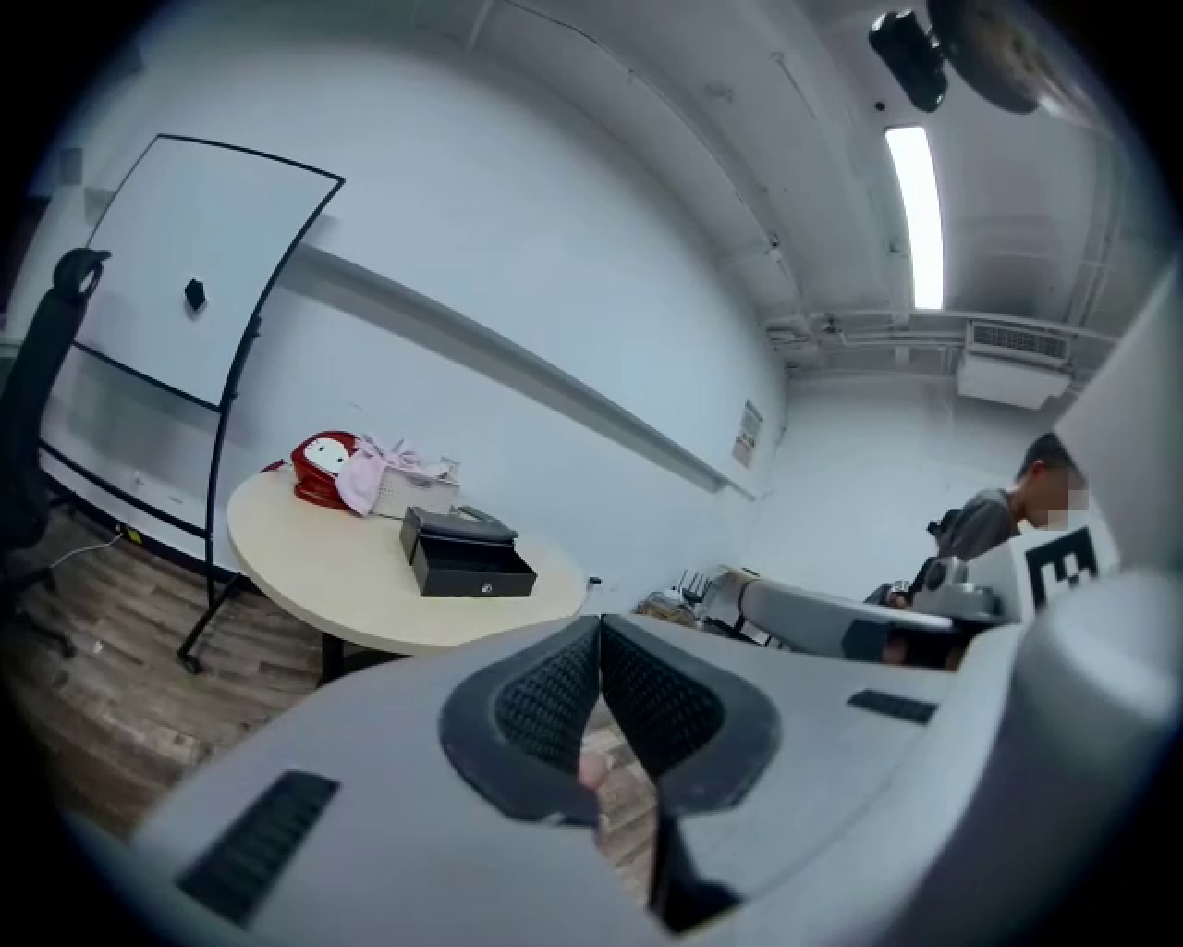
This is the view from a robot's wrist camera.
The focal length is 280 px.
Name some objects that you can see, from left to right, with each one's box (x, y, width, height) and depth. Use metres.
- pink cloth: [336, 435, 115, 81]; 0.563 m
- white storage box: [372, 459, 86, 61]; 0.647 m
- black box: [399, 507, 137, 90]; 0.547 m

